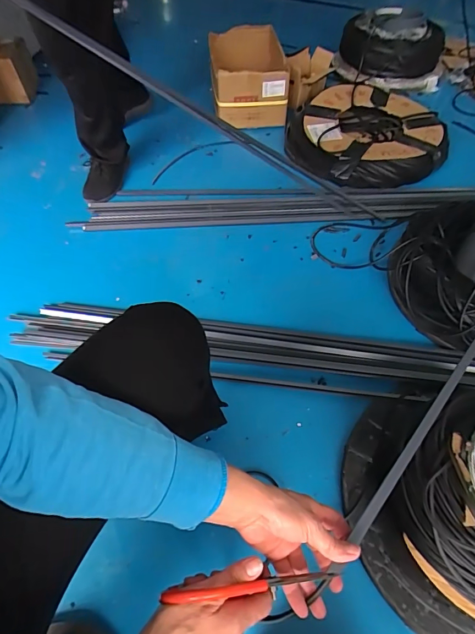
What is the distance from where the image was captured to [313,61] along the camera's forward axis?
1460 mm

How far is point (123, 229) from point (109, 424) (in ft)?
3.040

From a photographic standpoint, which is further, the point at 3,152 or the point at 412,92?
the point at 412,92

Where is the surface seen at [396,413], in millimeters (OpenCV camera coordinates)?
(327, 198, 790)

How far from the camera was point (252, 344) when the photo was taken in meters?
0.896

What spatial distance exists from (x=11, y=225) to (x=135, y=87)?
1.898 ft

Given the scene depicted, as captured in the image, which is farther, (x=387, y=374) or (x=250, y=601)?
(x=387, y=374)

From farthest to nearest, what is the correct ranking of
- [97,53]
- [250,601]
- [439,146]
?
[439,146] > [97,53] > [250,601]

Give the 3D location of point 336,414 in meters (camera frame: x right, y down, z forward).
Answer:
(0.208, 0.205, 0.806)

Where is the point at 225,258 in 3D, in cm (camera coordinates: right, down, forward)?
(-3.3, -16.1, 106.3)

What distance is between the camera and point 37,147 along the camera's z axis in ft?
4.320

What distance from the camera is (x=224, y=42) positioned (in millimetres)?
1487

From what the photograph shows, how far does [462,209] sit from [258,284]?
0.556 metres

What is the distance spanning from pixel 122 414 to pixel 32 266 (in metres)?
0.914

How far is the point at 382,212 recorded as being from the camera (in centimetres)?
117.4

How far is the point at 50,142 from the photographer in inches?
51.55

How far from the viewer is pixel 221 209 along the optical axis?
3.856ft

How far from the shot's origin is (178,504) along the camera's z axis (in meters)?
0.349

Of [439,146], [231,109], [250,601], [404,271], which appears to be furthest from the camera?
[231,109]

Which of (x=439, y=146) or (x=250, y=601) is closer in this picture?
(x=250, y=601)

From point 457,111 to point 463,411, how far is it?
55.32 inches

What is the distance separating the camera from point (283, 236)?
1120 millimetres

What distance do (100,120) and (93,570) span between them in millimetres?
1025
